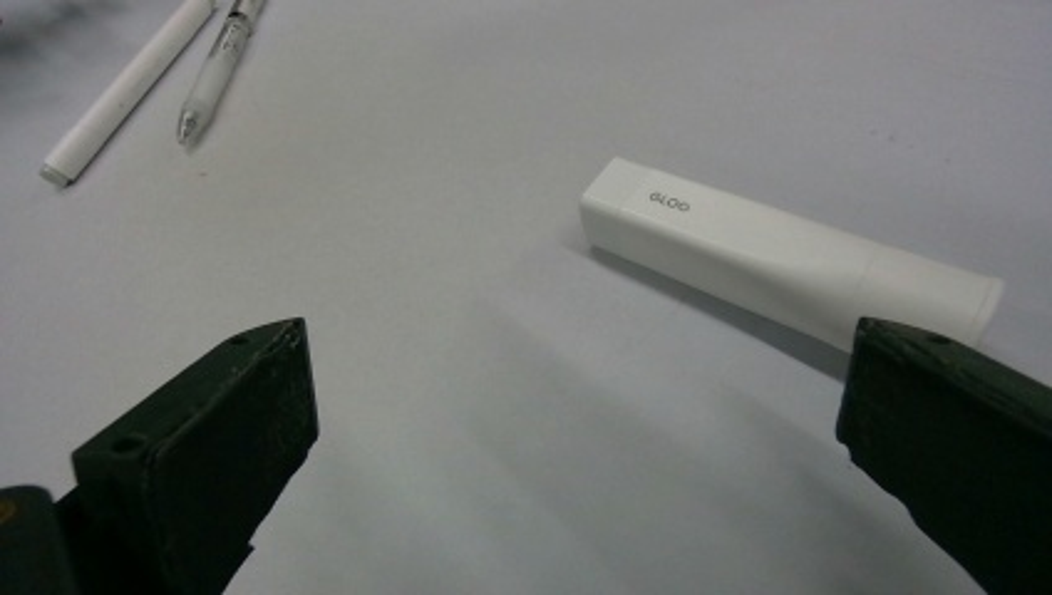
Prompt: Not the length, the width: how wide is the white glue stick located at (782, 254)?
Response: Looks like 2.4 cm.

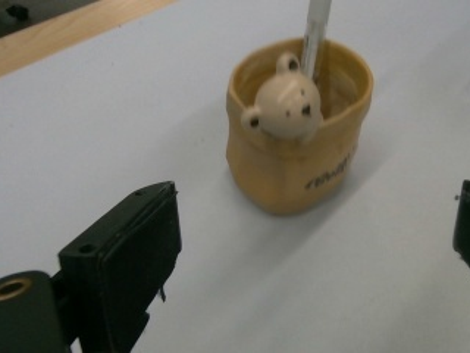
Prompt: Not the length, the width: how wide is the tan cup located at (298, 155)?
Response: Looks like 9.6 cm.

